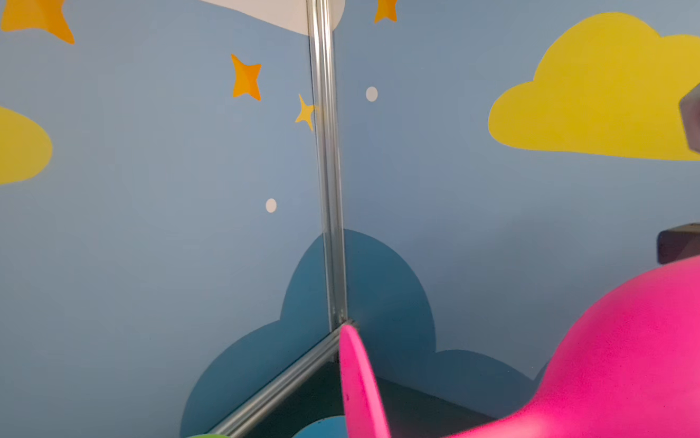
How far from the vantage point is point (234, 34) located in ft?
1.97

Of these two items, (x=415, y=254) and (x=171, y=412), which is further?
(x=415, y=254)

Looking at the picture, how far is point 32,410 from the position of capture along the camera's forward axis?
41.6 cm

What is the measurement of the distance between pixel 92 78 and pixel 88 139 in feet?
0.20

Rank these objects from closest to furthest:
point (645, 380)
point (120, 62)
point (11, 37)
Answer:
point (645, 380), point (11, 37), point (120, 62)

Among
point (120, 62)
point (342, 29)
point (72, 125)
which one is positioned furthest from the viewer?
point (342, 29)

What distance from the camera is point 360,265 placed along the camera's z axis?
82.7 centimetres

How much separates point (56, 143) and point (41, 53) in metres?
0.08

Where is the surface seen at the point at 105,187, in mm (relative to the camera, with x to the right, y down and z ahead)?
(-280, -28, 469)

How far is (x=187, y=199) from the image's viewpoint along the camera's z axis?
0.55 metres

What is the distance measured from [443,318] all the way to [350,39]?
1.785 ft

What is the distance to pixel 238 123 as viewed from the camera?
618 millimetres

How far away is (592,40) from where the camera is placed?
510 mm

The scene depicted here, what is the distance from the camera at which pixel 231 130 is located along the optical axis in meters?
0.61

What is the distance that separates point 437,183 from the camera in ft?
2.23

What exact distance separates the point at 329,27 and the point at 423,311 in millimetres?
554

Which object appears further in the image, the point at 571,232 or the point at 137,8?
the point at 571,232

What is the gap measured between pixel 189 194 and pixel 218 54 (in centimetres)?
19.1

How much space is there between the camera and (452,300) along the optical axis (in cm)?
71.2

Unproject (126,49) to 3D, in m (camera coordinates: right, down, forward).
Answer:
(-0.249, -0.174, 0.483)

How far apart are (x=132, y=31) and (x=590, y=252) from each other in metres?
0.70

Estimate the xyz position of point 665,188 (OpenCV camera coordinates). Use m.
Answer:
(0.467, -0.043, 0.482)

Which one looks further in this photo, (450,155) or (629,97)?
(450,155)
